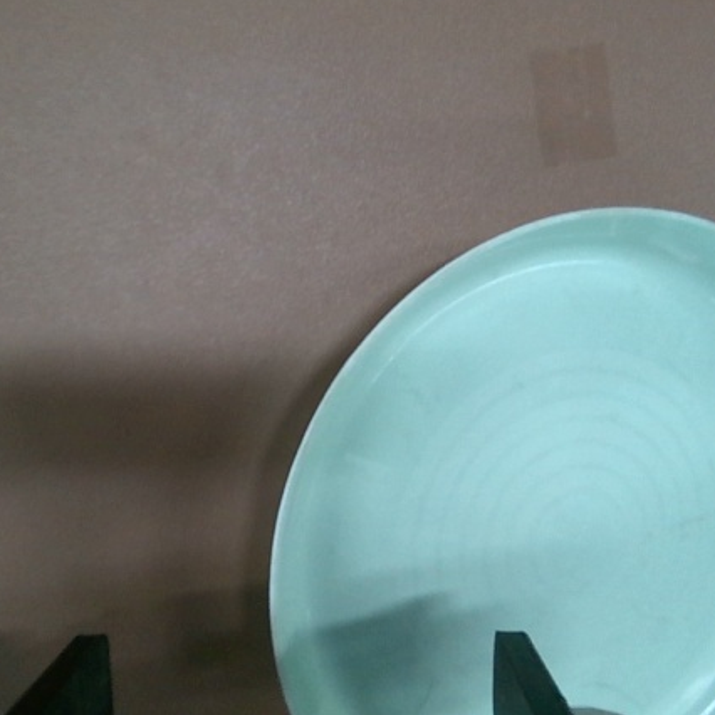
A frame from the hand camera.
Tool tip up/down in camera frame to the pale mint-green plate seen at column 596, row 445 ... up
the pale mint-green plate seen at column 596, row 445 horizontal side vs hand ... right
